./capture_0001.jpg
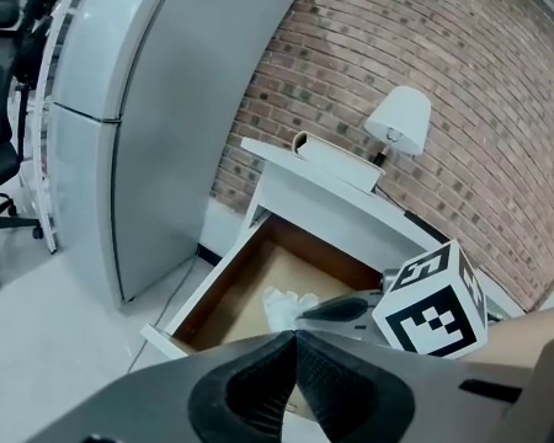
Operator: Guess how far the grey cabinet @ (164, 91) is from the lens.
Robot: 16.0 inches.
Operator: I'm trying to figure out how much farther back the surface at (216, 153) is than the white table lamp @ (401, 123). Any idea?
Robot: 12.7 inches.
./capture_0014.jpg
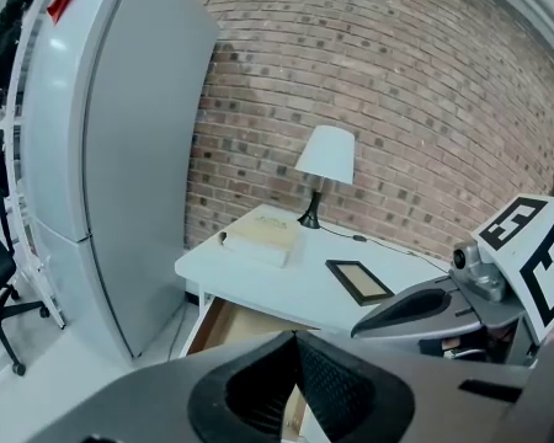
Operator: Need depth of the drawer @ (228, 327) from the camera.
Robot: 18.0 inches.
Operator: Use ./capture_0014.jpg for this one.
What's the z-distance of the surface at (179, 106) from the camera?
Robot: 24.9 inches.
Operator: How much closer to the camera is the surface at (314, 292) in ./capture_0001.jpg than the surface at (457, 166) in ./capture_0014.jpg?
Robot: 10.9 inches.
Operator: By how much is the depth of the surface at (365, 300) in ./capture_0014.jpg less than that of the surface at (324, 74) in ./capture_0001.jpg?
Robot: 13.5 inches.
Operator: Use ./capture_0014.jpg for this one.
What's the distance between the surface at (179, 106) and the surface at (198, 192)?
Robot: 16.5 inches.
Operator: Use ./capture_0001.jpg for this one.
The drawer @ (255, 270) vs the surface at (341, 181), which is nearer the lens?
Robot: The surface at (341, 181).
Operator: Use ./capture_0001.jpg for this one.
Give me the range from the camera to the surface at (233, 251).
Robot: 11.1 inches.
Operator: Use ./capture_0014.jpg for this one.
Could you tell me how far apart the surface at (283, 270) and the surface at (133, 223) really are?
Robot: 22.4 inches.
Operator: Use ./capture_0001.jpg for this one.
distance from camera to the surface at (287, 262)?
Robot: 16.0 inches.
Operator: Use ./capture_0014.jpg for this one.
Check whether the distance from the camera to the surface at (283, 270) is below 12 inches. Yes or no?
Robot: No.
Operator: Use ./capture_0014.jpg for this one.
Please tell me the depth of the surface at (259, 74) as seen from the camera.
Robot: 28.5 inches.
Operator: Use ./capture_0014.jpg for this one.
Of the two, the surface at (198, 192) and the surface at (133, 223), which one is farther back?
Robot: The surface at (198, 192).
